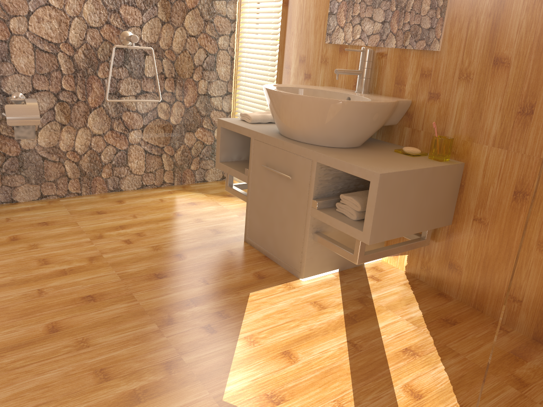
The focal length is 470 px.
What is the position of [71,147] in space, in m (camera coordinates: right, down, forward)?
(-1.15, -0.32, 2.70)

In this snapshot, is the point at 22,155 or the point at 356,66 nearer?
the point at 356,66

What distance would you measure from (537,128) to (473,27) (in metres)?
0.46

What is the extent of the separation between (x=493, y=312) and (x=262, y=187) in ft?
3.62

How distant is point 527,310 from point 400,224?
780 mm

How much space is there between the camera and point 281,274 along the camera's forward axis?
2076mm

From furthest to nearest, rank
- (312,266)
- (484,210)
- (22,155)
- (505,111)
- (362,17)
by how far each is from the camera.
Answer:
(22,155) > (362,17) > (312,266) > (484,210) > (505,111)

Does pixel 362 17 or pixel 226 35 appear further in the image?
pixel 226 35

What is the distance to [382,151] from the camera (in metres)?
1.97

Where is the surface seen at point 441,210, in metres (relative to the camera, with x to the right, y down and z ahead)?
(0.69, 0.03, 1.89)

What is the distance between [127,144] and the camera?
2.89m

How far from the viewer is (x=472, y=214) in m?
1.88

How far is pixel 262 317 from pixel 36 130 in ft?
5.61

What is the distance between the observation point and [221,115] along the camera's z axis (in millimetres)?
3202

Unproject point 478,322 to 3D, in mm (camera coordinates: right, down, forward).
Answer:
(802, 462, 1826)

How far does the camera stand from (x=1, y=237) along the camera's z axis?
7.26 feet

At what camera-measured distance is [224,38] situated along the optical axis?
9.98ft

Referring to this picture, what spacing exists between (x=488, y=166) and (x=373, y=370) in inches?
35.3

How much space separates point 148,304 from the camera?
176 cm

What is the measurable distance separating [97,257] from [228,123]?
2.95ft

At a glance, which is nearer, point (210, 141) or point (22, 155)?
point (22, 155)

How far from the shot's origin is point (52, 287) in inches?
71.7

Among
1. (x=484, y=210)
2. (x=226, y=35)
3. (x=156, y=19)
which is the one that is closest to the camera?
(x=484, y=210)
